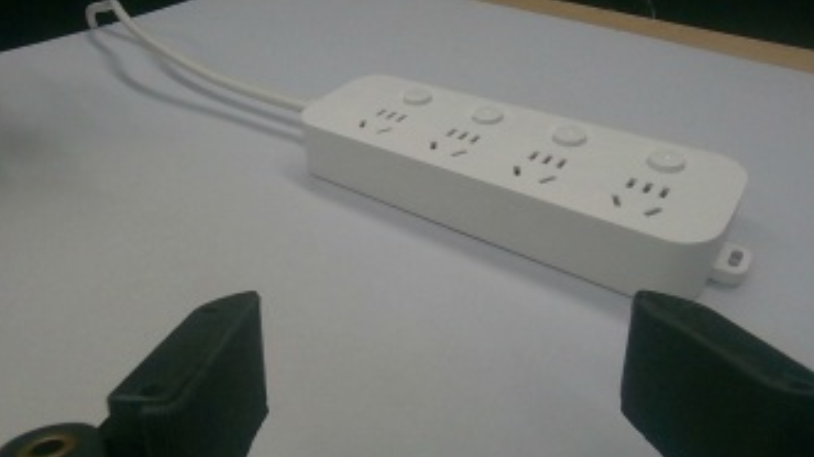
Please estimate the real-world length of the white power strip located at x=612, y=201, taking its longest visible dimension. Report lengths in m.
0.188m
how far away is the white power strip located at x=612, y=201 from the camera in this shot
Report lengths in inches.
7.8in
